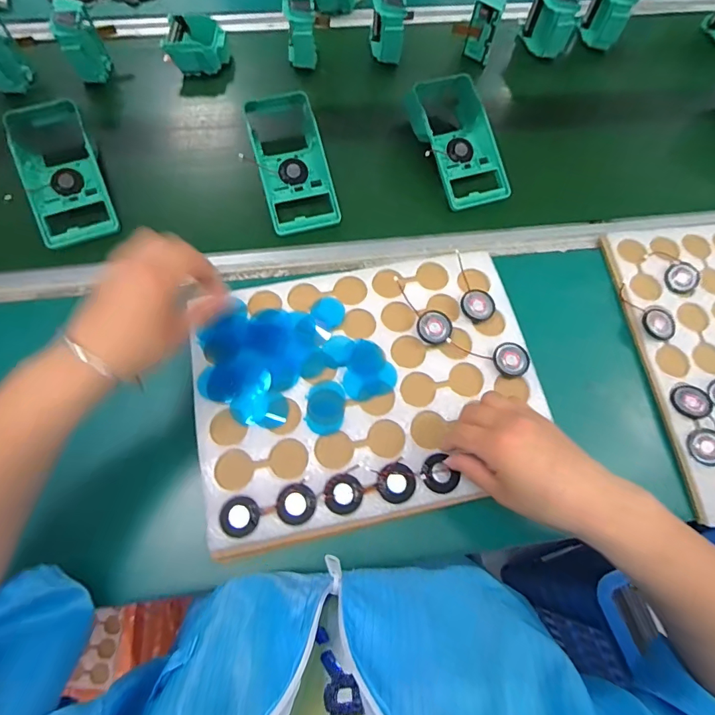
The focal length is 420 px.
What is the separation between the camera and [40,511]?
35.3 centimetres

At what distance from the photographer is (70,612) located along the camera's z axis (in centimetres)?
31.2

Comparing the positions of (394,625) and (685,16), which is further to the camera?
(685,16)

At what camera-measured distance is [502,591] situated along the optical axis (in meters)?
0.298

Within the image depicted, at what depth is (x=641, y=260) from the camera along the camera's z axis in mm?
485

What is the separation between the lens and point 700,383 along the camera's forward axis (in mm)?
434

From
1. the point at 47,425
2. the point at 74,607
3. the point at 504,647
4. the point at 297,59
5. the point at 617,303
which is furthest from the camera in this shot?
the point at 297,59

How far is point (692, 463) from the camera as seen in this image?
1.328 feet

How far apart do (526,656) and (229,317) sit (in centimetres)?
35.4

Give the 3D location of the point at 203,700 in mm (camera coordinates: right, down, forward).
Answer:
(-80, 178, 219)

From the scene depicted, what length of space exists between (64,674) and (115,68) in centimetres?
72.9

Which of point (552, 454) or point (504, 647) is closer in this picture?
point (504, 647)

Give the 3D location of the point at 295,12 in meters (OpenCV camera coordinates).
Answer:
(-0.082, -0.457, 0.559)

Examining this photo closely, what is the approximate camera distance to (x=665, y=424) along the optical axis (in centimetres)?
42.7

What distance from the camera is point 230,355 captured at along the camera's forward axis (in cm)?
40.3

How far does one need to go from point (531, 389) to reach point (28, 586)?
1.424 ft

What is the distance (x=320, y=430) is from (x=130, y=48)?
63.5 cm

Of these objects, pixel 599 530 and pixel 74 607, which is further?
pixel 74 607

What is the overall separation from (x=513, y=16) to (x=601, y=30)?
0.438 feet

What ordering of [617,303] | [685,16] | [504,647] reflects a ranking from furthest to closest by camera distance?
[685,16], [617,303], [504,647]

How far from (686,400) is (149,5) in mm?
914

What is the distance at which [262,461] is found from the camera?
1.225 feet

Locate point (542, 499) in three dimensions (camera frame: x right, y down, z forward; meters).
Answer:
(0.122, 0.093, 0.278)
